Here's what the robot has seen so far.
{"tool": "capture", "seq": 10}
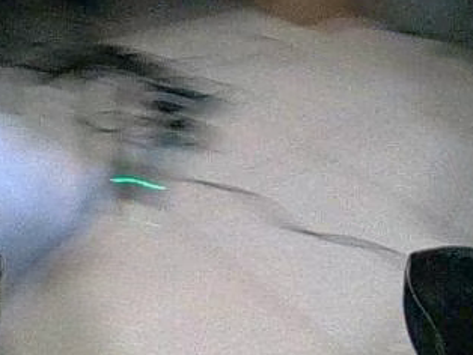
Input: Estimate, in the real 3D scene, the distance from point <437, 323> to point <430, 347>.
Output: 0.6 cm
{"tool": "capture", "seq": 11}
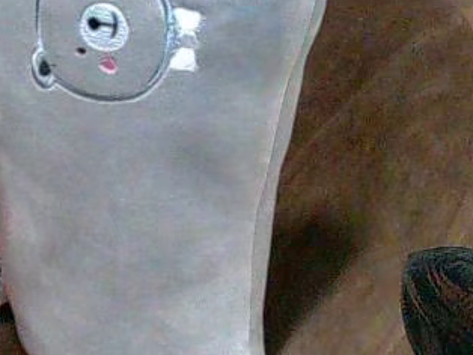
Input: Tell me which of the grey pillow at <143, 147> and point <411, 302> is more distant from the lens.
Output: the grey pillow at <143, 147>
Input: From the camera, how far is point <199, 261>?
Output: 35.8 cm
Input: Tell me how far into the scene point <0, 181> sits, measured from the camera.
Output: 37.7 cm
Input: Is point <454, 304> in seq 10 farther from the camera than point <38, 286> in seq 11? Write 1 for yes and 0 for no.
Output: 0
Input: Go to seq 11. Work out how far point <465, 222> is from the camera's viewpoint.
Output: 42.4 cm
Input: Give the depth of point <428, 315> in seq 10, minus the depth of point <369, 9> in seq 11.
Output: -48.8 cm
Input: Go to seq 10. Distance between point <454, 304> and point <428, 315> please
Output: 0.8 cm
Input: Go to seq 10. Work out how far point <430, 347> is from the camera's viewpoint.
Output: 9.9 cm
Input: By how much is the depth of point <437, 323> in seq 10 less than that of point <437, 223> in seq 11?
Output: 33.0 cm
